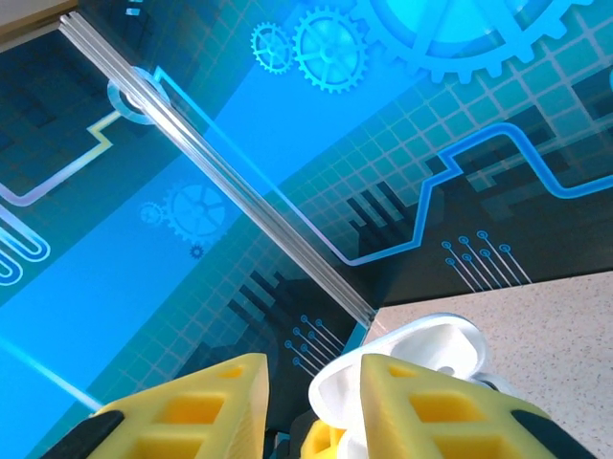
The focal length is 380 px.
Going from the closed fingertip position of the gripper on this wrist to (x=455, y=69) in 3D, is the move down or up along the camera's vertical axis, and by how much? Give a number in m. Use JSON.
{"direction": "up", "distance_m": 0.249}

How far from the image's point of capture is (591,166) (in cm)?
48.0

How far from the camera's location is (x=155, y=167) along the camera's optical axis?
0.802 metres

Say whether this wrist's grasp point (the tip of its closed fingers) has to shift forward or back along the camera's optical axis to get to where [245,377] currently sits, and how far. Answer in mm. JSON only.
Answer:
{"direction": "back", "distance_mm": 17}

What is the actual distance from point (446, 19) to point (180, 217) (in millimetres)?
611

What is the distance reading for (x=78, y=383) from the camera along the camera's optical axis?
0.631m

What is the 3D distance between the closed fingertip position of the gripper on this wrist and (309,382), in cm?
83.7

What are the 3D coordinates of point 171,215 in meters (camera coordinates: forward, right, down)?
(0.797, -0.289, -0.038)

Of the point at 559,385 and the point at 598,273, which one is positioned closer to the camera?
the point at 559,385

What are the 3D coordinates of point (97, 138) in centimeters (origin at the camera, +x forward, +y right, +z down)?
(74.9, -42.4, -19.2)

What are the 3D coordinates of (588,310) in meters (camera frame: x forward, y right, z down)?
(0.537, 0.407, 0.112)

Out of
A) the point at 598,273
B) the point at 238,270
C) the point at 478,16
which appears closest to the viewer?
the point at 478,16

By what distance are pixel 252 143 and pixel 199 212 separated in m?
0.194

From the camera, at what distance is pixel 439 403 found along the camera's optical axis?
0.232 ft

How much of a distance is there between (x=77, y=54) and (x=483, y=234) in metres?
0.873

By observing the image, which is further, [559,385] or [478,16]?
[559,385]

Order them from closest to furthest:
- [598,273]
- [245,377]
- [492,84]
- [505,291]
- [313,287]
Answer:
[245,377], [492,84], [598,273], [505,291], [313,287]

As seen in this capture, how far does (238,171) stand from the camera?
0.871 meters

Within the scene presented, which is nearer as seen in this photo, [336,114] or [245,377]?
[245,377]

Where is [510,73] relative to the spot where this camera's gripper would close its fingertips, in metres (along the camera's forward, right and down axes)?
(0.364, 0.248, -0.232)

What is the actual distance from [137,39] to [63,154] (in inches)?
10.65

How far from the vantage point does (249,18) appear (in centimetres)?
58.6

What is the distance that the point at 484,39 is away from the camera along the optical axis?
1.466 feet

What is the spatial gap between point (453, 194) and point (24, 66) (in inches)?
32.56

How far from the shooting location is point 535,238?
59.1 centimetres

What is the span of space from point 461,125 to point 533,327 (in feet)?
1.097

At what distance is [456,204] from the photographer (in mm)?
627
